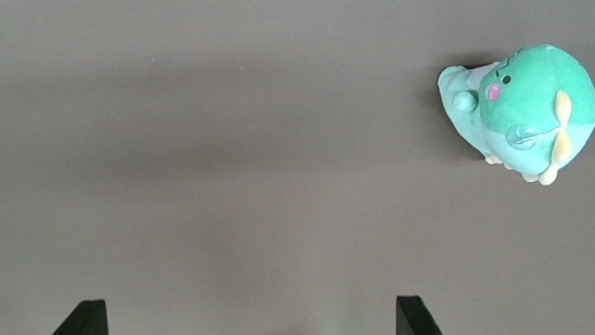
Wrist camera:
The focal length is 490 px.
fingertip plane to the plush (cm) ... 28
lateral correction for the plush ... right
